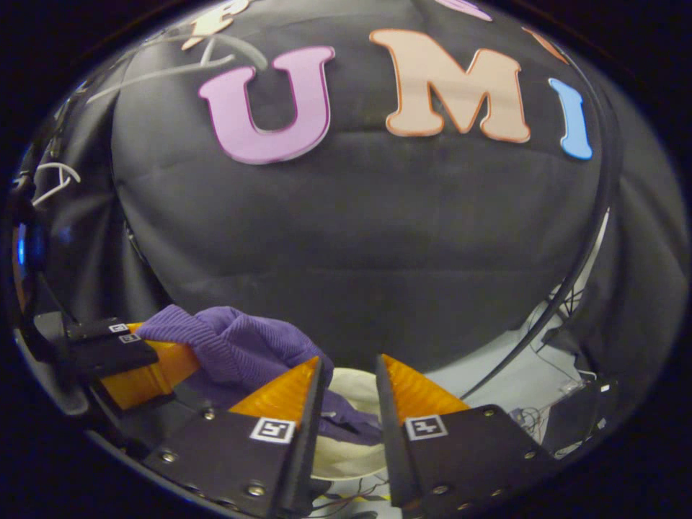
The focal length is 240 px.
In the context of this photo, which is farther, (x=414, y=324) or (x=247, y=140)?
(x=414, y=324)

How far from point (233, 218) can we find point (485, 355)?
122.7cm

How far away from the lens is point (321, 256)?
1.707 feet

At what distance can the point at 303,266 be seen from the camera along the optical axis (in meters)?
0.536

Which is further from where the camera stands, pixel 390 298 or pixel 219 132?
pixel 390 298

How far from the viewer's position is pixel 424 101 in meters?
0.312

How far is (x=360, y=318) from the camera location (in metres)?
0.629

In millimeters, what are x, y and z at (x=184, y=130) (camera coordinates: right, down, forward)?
(-361, -331, 336)

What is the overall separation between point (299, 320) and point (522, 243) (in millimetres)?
671

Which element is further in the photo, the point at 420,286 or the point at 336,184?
the point at 420,286

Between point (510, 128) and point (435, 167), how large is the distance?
22.5 cm

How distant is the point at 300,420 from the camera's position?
0.236 feet

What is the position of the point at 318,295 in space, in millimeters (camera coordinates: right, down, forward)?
(-72, 106, 583)

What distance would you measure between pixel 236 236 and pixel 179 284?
0.836 feet

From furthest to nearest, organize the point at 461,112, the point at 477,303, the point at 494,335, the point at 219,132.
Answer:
the point at 494,335
the point at 477,303
the point at 219,132
the point at 461,112

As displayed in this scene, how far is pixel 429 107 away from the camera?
319 millimetres

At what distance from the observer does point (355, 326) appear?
0.649 m

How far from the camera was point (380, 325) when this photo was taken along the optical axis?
0.649 m

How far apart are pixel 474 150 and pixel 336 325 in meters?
0.622

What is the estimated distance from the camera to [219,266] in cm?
52.2

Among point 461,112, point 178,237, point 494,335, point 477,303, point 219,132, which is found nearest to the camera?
point 461,112

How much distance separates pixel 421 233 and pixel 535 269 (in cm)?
42.8

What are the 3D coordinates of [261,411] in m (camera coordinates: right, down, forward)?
(-0.038, 0.076, 0.076)
